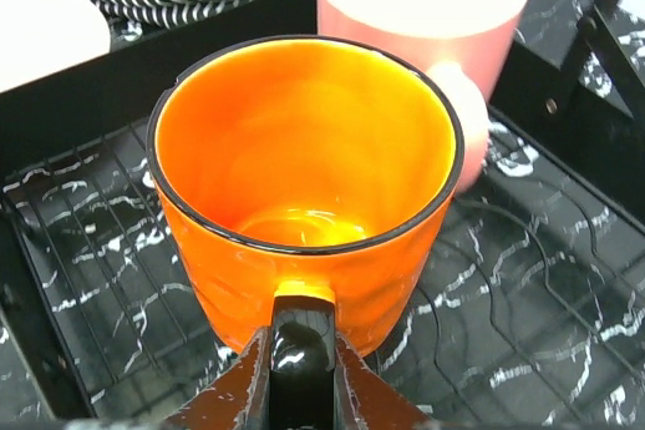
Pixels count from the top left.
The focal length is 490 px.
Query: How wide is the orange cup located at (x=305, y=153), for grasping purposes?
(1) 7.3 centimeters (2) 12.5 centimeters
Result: 1
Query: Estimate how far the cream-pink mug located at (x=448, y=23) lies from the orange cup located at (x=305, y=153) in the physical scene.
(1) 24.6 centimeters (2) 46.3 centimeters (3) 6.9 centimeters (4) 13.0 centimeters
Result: 3
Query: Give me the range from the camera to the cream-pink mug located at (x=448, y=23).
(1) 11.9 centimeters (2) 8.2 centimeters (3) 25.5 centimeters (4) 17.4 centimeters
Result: 4
